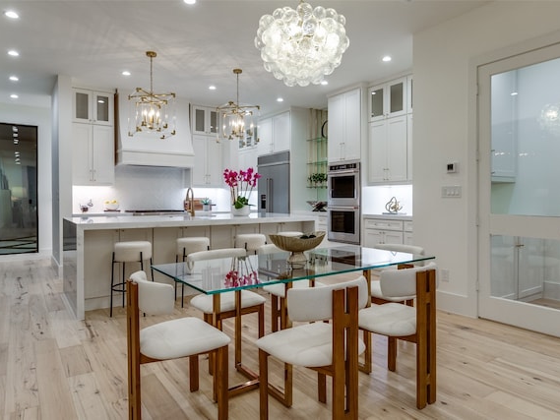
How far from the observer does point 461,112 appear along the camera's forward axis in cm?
371

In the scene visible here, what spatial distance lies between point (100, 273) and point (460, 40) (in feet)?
13.7

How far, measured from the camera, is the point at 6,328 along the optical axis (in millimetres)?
3287

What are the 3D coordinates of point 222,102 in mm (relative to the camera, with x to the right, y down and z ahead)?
(-1071, -2009, 7217)

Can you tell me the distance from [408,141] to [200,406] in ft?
14.4

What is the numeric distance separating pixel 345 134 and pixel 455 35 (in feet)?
8.15

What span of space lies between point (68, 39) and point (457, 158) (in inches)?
168

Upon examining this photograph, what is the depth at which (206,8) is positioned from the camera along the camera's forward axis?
358cm

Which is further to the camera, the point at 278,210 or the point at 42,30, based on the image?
the point at 278,210

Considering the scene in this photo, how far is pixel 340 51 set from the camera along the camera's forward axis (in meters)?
2.81

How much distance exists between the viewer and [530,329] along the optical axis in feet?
10.7

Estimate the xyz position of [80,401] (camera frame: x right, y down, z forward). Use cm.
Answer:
(-109, 104, 208)

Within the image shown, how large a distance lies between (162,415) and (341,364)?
3.33 ft

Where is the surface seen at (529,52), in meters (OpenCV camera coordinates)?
(2.07, -1.30, 3.23)

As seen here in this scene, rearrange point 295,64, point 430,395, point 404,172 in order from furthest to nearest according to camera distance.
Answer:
point 404,172 > point 295,64 > point 430,395

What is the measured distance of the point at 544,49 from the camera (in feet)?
10.3

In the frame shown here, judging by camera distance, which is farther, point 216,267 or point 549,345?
point 549,345

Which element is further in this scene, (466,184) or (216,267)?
(466,184)

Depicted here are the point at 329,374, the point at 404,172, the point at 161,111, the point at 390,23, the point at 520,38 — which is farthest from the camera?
the point at 161,111

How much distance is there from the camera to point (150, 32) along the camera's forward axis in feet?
13.3

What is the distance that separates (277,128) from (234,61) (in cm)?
276

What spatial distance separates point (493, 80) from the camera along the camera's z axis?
3506mm

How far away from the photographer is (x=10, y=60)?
4.80 m
